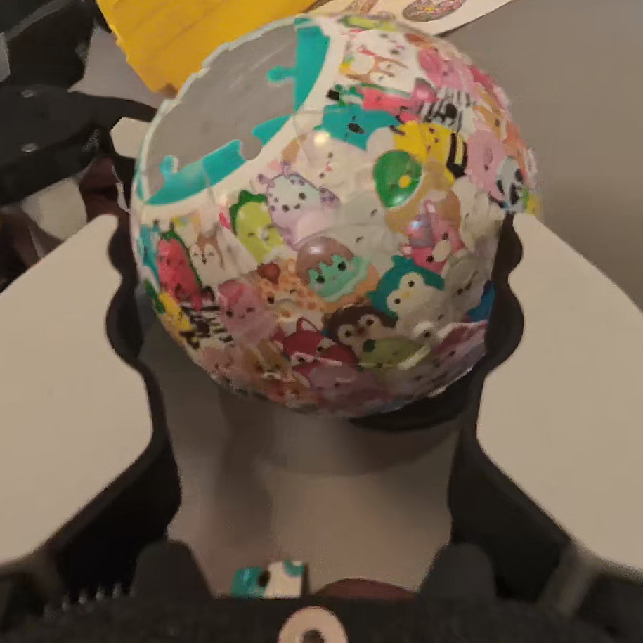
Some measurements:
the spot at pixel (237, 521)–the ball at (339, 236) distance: 144mm
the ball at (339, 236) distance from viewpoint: 125mm
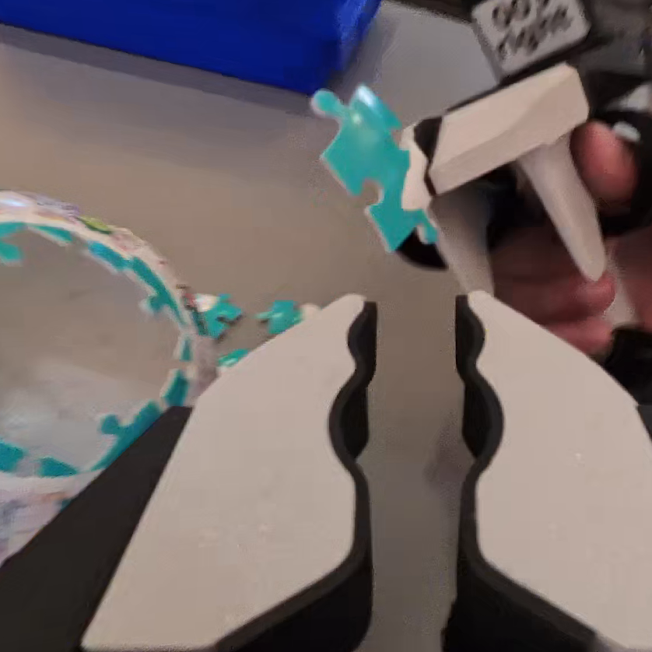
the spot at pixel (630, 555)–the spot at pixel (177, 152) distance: 419mm
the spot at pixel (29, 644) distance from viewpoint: 67mm
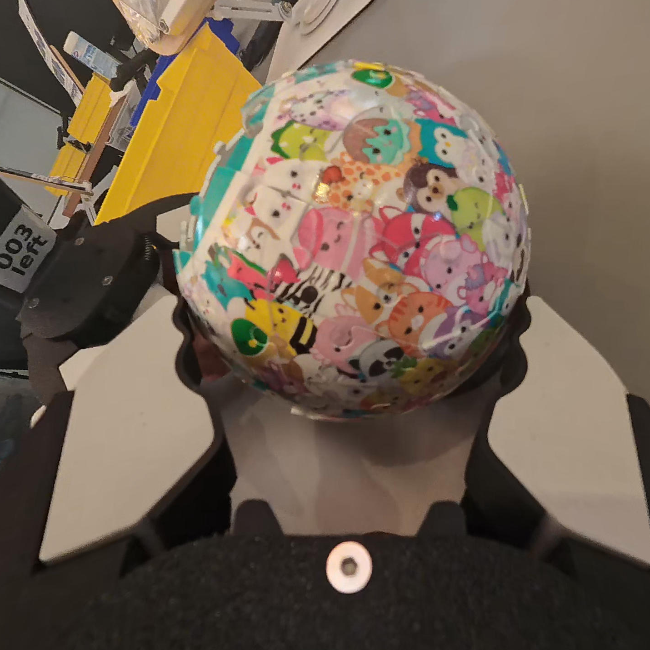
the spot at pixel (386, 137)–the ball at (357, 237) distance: 27mm
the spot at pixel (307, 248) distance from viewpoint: 90mm
